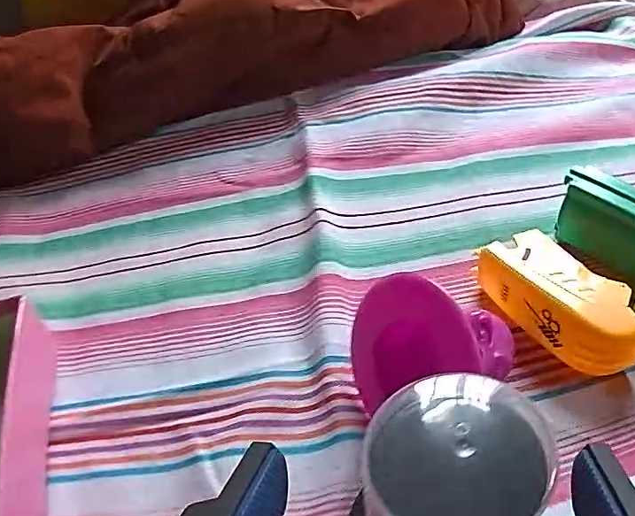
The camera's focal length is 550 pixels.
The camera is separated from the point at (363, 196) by 0.26 meters.
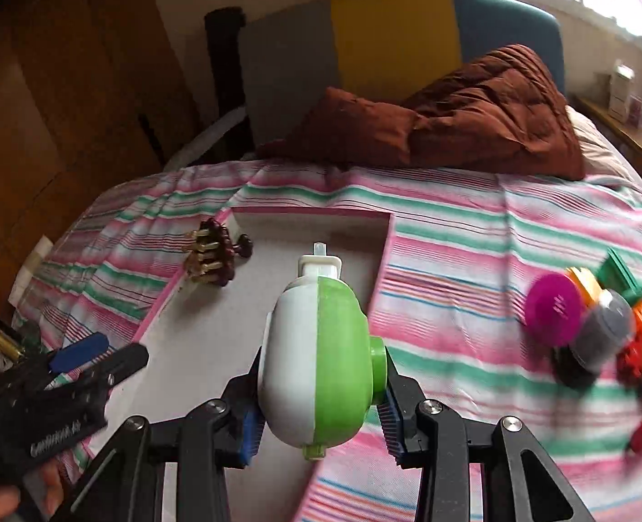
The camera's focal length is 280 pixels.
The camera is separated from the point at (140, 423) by 0.06 meters.
